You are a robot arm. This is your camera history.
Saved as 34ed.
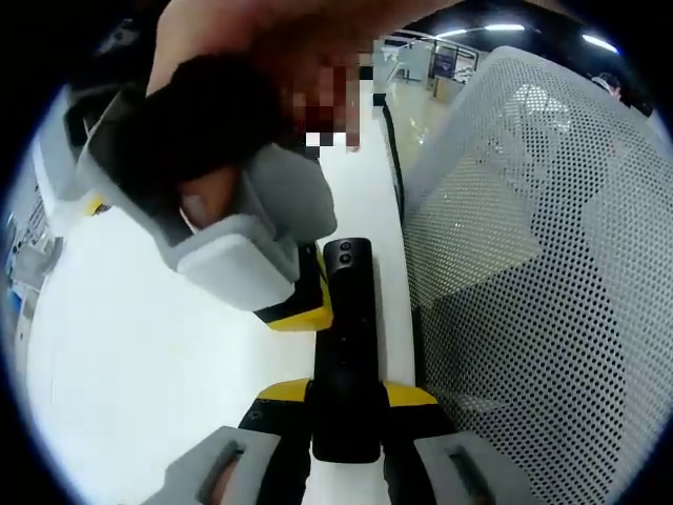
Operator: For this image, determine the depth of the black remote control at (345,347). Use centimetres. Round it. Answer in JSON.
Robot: {"value_cm": 11}
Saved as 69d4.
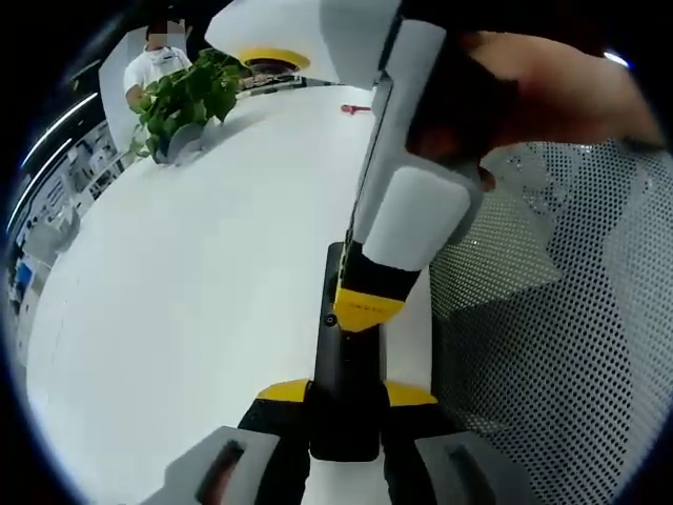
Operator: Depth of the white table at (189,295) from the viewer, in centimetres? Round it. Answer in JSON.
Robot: {"value_cm": 16}
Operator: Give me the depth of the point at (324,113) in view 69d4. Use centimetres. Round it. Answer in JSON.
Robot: {"value_cm": 50}
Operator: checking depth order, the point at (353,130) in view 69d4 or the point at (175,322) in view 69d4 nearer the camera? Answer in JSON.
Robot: {"value": "point at (175,322) in view 69d4"}
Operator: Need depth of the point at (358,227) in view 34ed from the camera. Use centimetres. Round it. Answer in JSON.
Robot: {"value_cm": 20}
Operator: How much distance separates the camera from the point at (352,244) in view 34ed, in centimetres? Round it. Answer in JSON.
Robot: {"value_cm": 15}
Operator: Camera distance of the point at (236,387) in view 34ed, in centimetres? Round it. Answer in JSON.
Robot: {"value_cm": 12}
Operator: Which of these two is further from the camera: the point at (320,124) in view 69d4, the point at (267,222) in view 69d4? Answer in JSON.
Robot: {"value": "point at (320,124) in view 69d4"}
